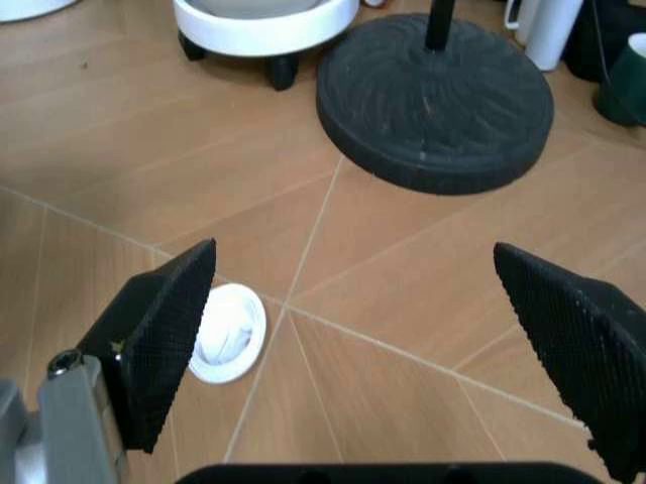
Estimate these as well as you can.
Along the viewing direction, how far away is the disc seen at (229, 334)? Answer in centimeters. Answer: It's 38.7 cm away.
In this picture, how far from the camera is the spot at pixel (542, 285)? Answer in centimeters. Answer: I'd say 9.8 cm.
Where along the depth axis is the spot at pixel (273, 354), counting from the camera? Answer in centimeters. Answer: 37.9 cm.
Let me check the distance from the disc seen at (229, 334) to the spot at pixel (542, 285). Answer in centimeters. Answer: roughly 34.5 cm
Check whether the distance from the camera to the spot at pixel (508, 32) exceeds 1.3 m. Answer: no
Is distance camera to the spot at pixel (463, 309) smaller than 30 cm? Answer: no
